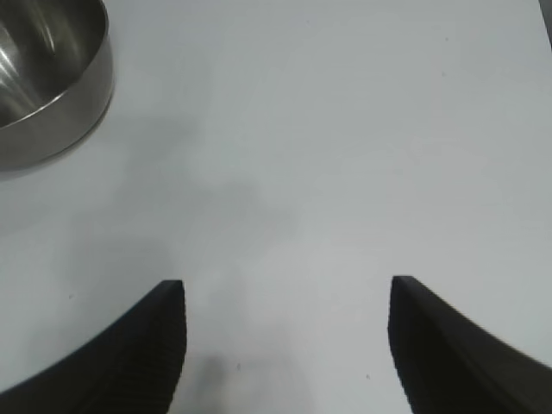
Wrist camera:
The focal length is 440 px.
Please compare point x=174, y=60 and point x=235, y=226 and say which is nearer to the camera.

Point x=235, y=226.

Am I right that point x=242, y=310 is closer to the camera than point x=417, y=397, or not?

No.

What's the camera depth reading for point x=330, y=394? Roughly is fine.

0.27 metres.

